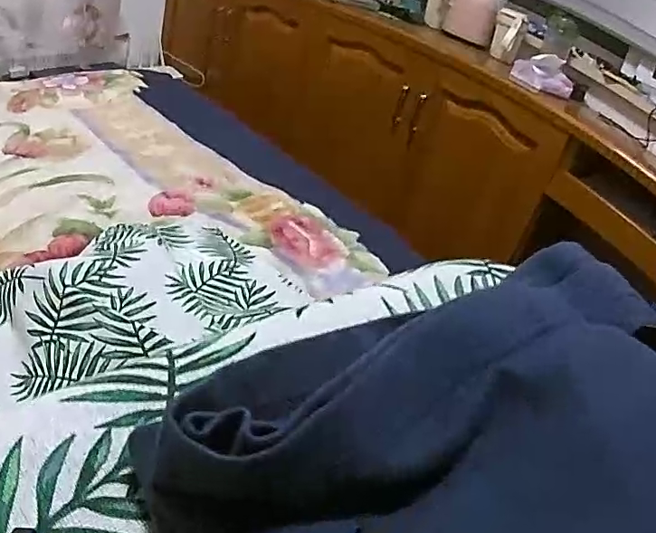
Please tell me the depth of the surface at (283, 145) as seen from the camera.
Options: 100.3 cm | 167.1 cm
167.1 cm
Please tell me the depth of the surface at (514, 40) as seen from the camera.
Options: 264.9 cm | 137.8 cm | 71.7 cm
137.8 cm
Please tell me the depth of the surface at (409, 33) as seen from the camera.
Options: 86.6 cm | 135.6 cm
135.6 cm
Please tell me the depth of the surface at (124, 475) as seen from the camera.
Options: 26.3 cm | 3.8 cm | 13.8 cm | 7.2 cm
13.8 cm
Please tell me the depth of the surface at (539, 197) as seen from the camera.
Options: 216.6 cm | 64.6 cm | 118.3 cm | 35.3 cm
118.3 cm
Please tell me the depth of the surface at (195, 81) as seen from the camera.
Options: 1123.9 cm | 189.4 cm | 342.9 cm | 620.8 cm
189.4 cm
